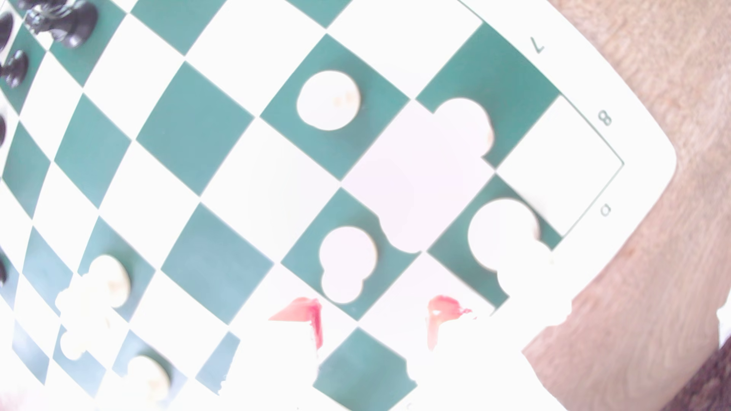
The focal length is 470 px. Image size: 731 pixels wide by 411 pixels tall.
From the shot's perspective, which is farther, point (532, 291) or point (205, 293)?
point (205, 293)

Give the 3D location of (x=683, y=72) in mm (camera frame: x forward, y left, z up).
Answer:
(145, -123, 59)

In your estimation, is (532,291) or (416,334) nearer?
(532,291)

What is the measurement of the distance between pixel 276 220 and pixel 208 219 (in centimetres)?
2.7

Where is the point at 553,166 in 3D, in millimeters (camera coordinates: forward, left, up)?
(156, -60, 17)

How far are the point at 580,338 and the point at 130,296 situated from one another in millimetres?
193

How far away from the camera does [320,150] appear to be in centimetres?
15.7

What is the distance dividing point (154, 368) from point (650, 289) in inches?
8.73

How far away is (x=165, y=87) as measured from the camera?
0.500 ft

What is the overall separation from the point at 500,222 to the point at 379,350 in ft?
0.22

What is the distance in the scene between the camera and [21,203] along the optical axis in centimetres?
16.5

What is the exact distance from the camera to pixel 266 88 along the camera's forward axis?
0.15m

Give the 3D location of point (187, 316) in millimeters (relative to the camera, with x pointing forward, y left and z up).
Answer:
(175, 81, -42)

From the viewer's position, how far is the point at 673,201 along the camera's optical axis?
0.16 metres

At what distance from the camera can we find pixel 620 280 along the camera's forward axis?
16.7cm

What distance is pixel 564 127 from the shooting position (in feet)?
0.50

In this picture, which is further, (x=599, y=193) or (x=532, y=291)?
(x=599, y=193)

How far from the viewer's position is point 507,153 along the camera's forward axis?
156 millimetres

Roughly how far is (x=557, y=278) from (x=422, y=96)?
2.93 inches

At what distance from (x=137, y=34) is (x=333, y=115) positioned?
9.1 cm

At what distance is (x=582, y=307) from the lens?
0.17 meters
